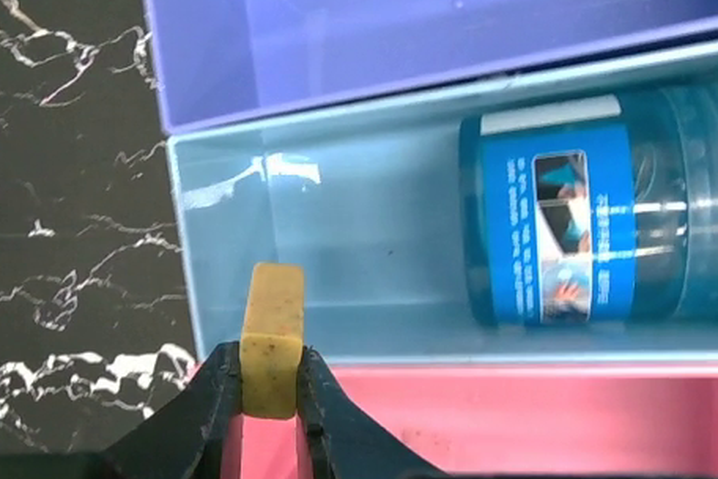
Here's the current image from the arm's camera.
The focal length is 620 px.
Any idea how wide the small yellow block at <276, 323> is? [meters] about 0.013 m
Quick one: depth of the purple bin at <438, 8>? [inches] about 8.5 in
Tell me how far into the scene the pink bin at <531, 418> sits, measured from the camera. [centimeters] about 23.0 cm
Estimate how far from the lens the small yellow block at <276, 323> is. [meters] about 0.130 m
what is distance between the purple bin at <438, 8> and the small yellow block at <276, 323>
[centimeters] about 14.6 cm
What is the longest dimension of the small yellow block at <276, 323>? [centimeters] about 3.7 cm
